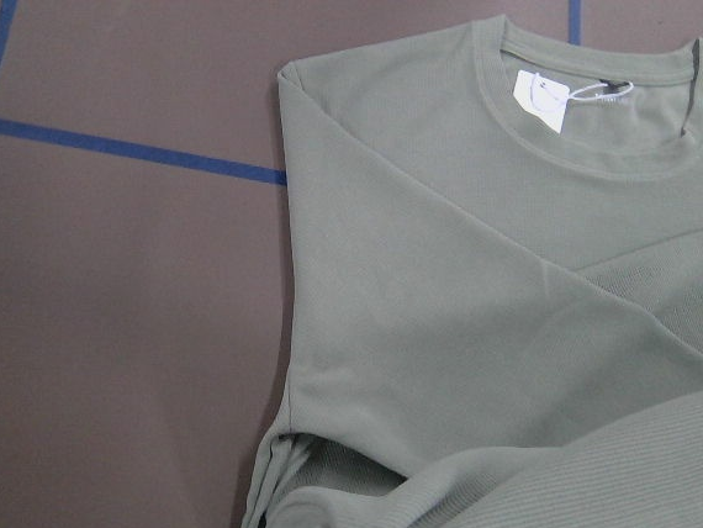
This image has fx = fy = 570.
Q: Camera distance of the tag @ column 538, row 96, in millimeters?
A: 418 mm
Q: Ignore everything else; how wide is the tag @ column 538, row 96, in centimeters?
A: 4.0 cm
